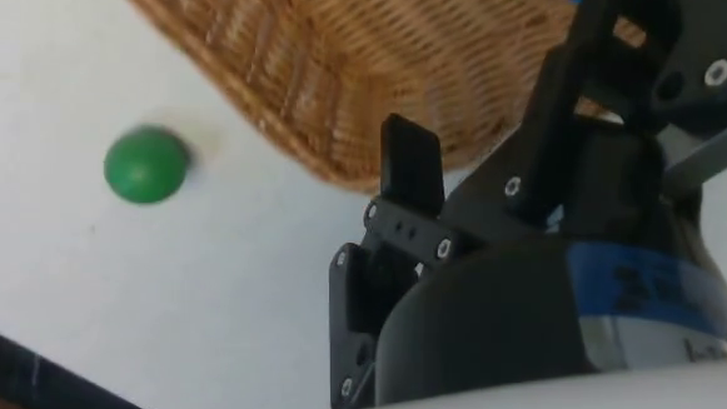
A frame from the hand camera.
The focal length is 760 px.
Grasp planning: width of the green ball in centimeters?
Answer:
4.4
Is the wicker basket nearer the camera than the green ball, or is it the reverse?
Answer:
wicker basket
